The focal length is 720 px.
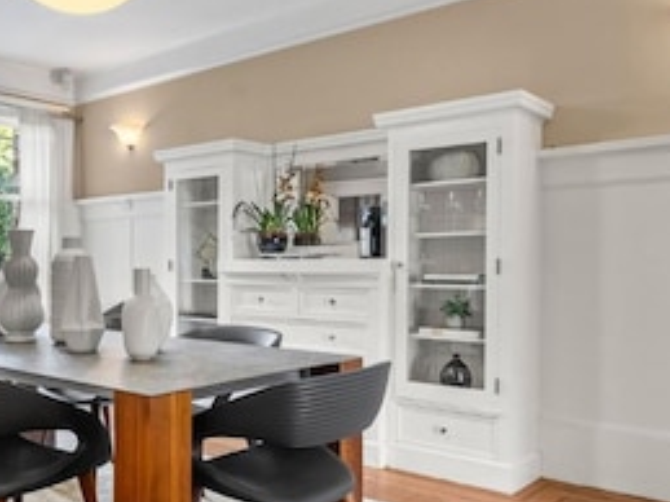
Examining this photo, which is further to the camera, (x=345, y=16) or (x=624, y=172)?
(x=345, y=16)

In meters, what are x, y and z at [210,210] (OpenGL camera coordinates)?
(-0.87, 0.27, -4.84)

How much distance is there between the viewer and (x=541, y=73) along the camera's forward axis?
12.8ft

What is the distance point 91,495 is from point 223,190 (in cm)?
283

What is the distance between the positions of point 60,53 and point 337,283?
119 inches

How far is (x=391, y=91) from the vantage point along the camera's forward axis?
441 cm

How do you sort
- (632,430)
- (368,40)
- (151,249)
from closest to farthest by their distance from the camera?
1. (632,430)
2. (368,40)
3. (151,249)

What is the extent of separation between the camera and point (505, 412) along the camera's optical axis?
11.7ft

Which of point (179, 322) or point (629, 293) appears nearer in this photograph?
point (629, 293)

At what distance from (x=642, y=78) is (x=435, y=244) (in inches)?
46.7

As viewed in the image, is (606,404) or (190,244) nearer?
(606,404)

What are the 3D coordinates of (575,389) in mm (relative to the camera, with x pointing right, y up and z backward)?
(1129, -685, -3718)

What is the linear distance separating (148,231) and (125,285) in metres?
0.52

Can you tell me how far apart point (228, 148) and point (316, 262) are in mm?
1056

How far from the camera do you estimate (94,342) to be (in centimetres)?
239

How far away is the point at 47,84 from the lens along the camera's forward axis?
5775 mm

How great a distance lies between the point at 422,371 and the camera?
3880 mm

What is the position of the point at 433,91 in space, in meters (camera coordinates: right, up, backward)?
(0.51, 0.89, -4.27)

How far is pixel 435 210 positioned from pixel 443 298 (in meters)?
0.46

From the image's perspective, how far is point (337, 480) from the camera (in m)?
2.01

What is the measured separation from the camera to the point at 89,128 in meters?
5.98

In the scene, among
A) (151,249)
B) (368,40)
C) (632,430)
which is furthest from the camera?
(151,249)

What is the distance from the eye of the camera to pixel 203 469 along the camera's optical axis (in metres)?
1.98
